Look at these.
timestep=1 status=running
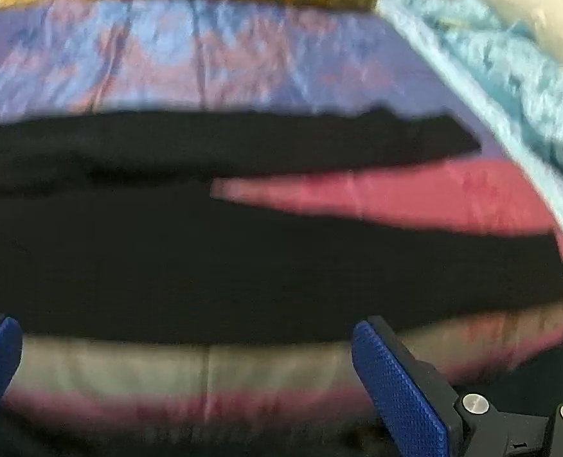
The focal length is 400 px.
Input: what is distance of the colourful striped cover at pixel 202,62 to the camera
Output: 71.8 centimetres
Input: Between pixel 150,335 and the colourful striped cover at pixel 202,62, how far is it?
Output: 57.0 centimetres
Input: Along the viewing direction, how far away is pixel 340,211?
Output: 50.9 centimetres
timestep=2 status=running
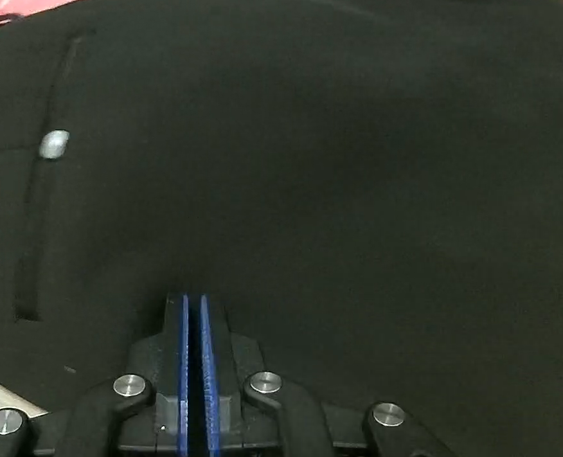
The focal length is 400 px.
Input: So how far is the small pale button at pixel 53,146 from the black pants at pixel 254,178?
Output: 8.1 centimetres
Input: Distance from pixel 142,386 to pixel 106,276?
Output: 6.0 centimetres
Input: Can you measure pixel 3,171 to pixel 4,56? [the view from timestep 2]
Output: 6.7 centimetres
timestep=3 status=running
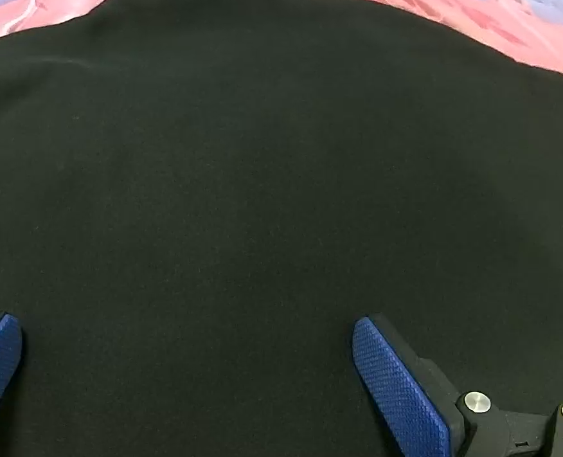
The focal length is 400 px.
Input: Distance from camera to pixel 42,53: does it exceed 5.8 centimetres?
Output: yes
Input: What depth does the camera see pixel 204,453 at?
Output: 8.3 centimetres
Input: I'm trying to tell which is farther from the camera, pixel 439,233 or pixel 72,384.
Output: pixel 439,233
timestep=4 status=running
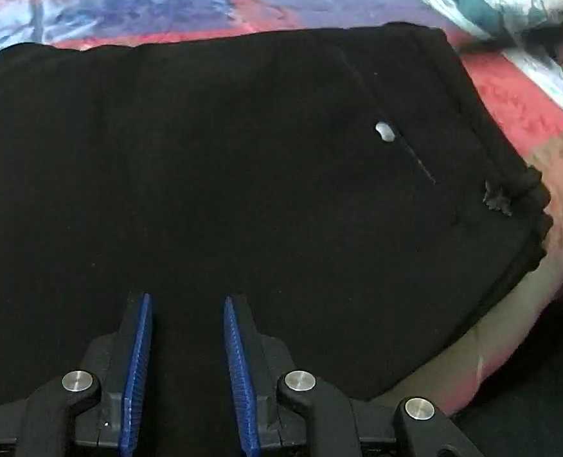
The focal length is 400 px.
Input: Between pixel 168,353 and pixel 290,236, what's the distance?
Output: 6.6 centimetres
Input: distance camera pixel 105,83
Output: 17.5 centimetres
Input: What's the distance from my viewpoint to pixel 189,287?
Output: 13.4 centimetres
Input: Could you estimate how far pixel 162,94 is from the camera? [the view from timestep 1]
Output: 62.2 centimetres
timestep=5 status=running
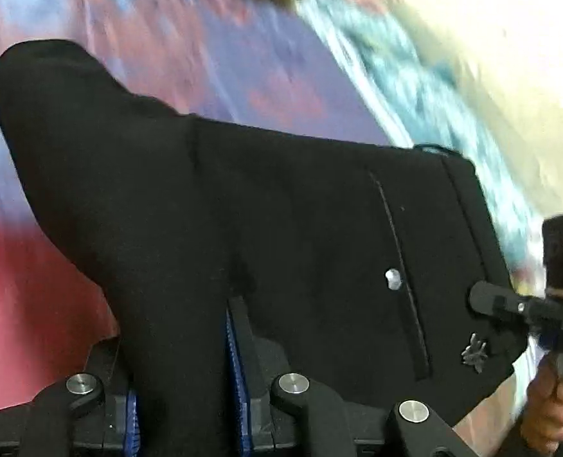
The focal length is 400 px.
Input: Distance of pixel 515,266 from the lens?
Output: 75.7 centimetres
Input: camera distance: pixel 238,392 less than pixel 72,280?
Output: yes
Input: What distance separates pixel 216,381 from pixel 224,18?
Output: 74.7 centimetres
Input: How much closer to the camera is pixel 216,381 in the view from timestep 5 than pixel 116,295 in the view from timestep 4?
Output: 3.2 centimetres
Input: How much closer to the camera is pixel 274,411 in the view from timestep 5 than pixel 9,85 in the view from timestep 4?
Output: 8.6 centimetres
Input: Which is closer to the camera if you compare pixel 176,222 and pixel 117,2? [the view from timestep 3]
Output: pixel 176,222
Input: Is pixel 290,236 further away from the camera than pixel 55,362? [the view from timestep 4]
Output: yes
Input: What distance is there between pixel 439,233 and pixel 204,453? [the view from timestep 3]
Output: 9.5 centimetres
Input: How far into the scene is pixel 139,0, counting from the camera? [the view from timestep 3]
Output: 15.4 centimetres
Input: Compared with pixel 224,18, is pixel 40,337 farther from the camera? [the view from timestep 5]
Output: no
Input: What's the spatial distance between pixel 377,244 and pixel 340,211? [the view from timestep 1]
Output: 7.1 centimetres
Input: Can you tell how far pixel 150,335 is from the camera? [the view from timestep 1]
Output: 33.6 centimetres
